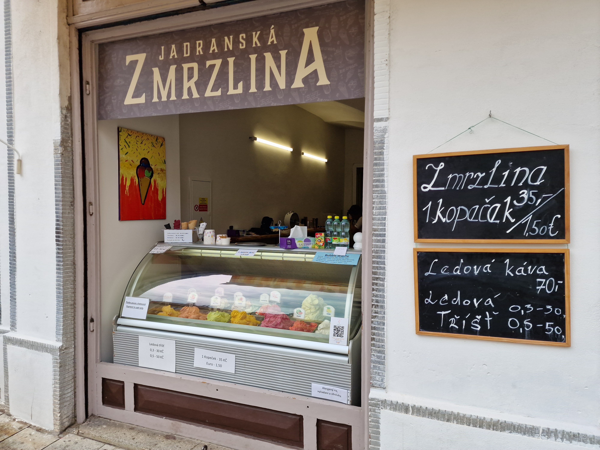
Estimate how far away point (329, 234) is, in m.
2.686
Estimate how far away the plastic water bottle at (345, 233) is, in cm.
268.3
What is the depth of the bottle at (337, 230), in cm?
270.3
